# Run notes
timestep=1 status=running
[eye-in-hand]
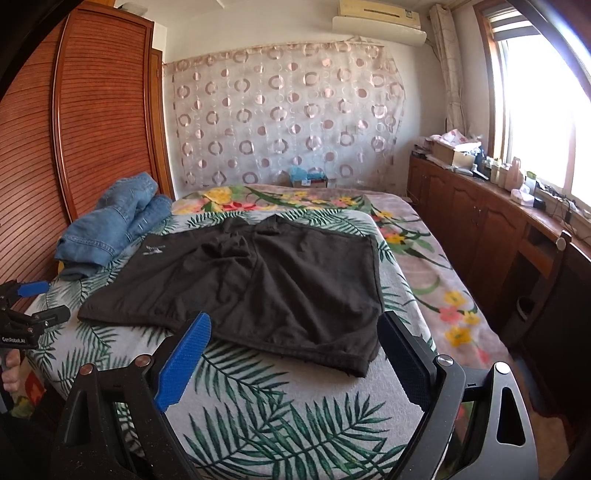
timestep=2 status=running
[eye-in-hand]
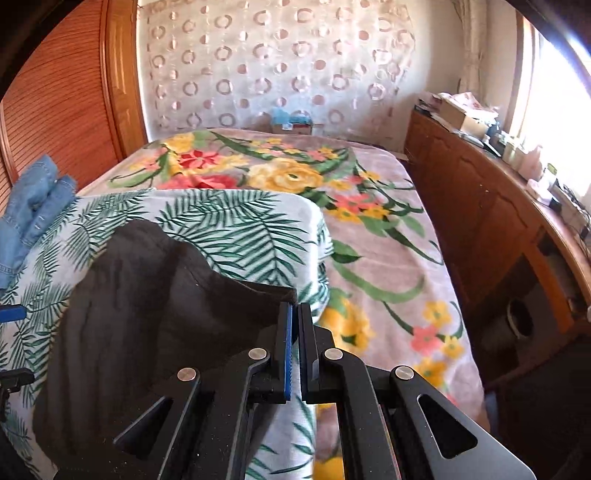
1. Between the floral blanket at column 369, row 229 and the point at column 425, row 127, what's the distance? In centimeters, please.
135.0 cm
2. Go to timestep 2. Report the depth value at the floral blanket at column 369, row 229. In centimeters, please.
67.8 cm
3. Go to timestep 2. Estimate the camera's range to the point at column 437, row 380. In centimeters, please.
35.7 cm
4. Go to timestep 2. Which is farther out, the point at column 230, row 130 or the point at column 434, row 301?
the point at column 230, row 130
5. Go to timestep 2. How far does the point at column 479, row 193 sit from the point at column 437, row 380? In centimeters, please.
100.8 cm
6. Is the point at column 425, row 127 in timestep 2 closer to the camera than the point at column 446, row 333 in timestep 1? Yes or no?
no
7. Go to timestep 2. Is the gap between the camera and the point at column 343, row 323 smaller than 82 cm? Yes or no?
yes
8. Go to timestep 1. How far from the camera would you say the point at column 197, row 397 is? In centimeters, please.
15.4 cm
